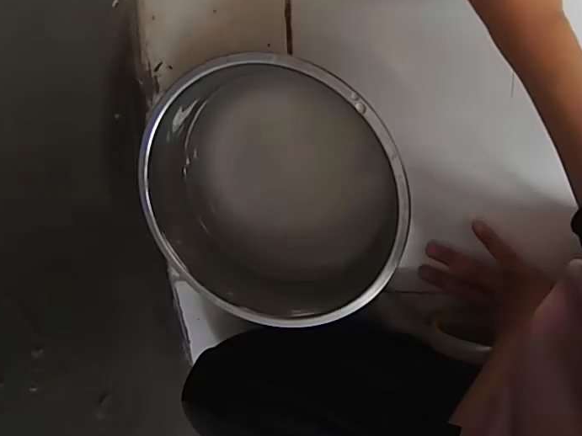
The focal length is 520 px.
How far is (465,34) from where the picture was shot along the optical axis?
1.306ft

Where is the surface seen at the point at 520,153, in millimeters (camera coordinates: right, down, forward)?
(198, -55, 417)

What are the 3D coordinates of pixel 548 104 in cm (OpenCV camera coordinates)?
(15.3, -6.7, 27.8)

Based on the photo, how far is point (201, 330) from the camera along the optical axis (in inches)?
23.50

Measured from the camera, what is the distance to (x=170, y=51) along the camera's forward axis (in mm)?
477

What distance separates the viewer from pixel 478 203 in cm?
44.6

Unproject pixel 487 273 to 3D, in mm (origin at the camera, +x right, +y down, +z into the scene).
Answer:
(180, 55, 458)

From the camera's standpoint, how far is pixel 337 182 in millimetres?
449

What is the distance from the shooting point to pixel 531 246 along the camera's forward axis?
437 millimetres

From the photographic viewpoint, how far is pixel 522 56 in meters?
0.282

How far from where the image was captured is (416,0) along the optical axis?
0.402 meters

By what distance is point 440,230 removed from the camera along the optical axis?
469mm
